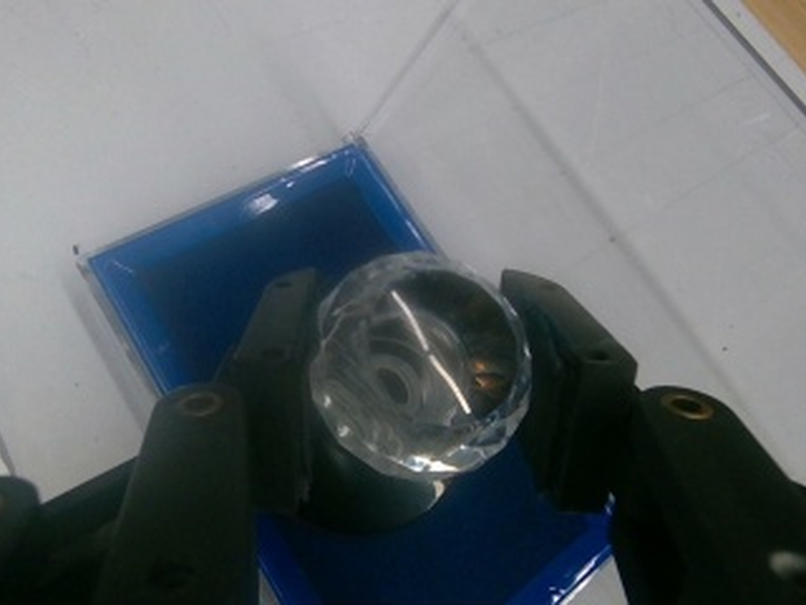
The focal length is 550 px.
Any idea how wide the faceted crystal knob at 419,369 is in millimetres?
Approx. 34 millimeters.
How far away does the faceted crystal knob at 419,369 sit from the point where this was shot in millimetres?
Approx. 89 millimeters.
